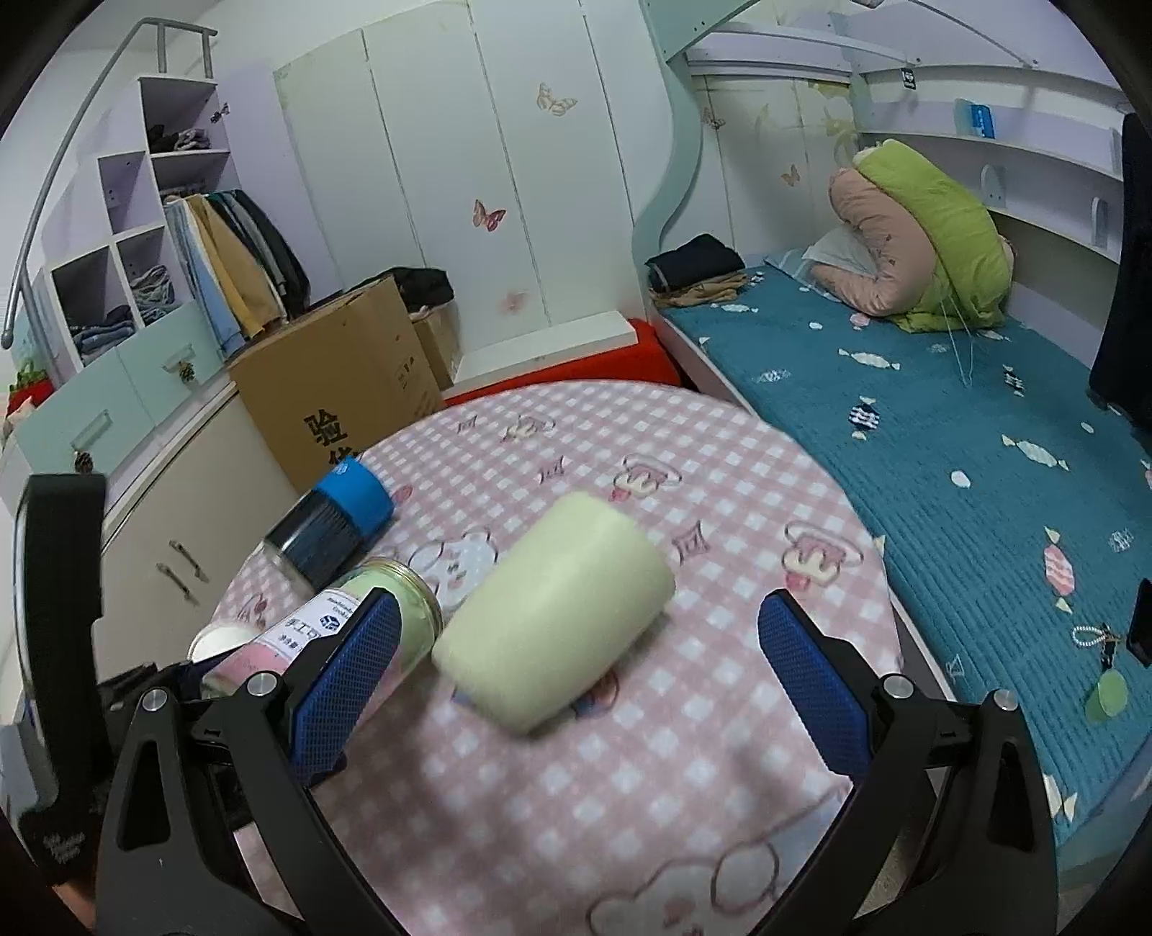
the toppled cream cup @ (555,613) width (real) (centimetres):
7.1
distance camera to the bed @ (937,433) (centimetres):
63.8
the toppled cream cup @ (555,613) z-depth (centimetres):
17.7
